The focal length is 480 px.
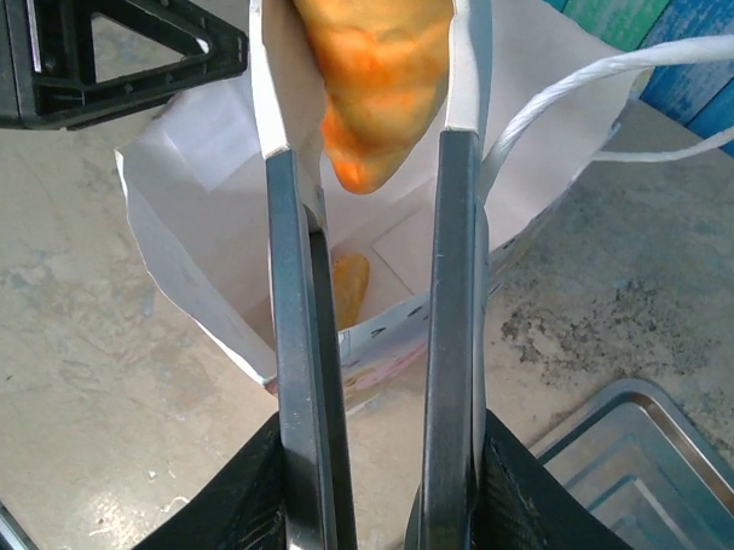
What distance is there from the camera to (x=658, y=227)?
18.45 inches

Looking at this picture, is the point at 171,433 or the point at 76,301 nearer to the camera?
the point at 171,433

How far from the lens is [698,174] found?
1.613 feet

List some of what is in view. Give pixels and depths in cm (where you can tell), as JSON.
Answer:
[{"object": "grey metal tray", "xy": [641, 468], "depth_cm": 38.8}, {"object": "white paper bag", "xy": [181, 226]}]

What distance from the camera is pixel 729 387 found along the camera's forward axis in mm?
413

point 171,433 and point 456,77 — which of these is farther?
point 171,433

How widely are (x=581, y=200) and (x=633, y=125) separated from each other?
0.121 metres

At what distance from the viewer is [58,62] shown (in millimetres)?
154

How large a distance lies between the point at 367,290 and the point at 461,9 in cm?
34.8

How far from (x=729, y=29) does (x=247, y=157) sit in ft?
1.592

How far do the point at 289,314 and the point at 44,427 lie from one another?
42.0 centimetres

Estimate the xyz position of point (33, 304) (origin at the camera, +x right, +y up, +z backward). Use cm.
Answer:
(-30.7, -2.7, -43.7)

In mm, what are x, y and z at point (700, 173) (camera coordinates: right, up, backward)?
(355, 108, -492)

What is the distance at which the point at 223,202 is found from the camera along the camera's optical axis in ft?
0.766

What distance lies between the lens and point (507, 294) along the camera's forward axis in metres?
0.443

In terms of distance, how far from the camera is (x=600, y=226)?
469 millimetres

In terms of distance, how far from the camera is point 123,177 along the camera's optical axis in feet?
0.594

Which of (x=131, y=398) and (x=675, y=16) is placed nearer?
(x=131, y=398)
